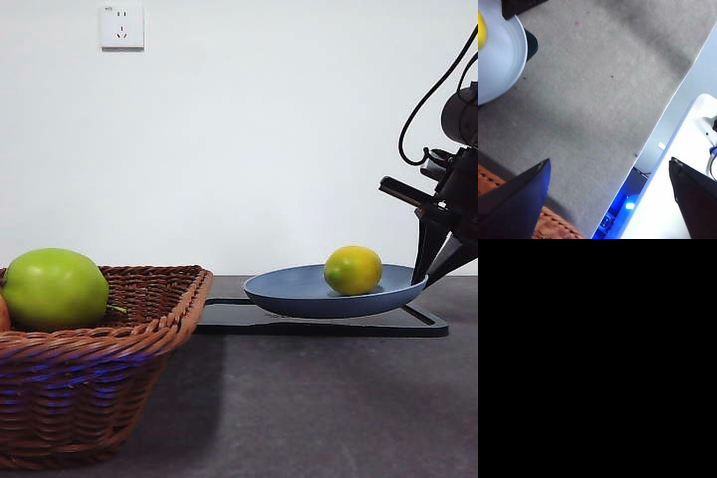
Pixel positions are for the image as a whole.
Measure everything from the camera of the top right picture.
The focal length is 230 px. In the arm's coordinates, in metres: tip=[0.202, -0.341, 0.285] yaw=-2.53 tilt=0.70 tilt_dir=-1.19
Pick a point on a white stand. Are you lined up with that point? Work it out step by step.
White stand: pixel (705, 163)
Where the gripper would land, going straight down: (580, 185)
Error right in the picture ≈ 0.245 m
Error up in the picture ≈ 0.043 m
Picture right, in the arm's axes = (cos(yaw), sin(yaw)) = (cos(-2.53), sin(-2.53)) = (-0.819, -0.574)
Picture up, in the arm's axes = (-sin(yaw), cos(yaw)) = (0.574, -0.819)
Move = error right × picture right + error up × picture up = 0.245 × (-0.819, -0.574) + 0.043 × (0.574, -0.819) = (-0.176, -0.176) m
Target = tip + move = (0.202, -0.341) + (-0.176, -0.176) = (0.026, -0.517) m
Distance to move = √((-0.176)² + (-0.176)²) = 0.249 m
Lined up (within 0.02 m)? 0.249 ≥ 0.02, so no
